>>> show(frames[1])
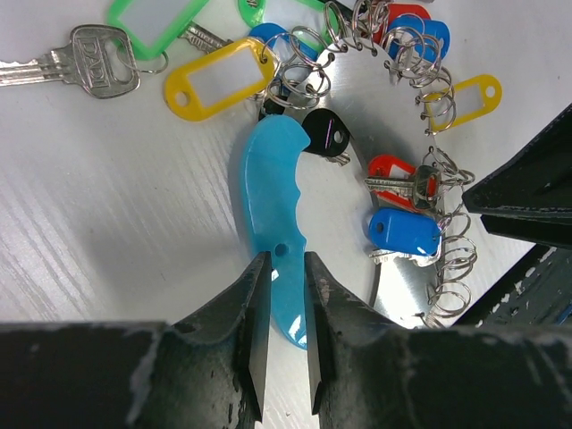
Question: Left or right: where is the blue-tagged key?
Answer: right

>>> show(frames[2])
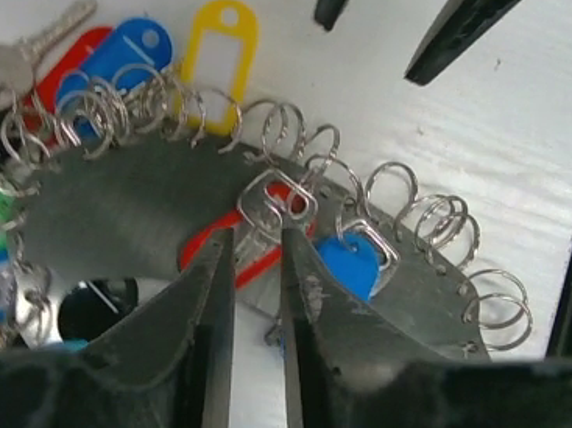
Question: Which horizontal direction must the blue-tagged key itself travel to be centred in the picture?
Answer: right

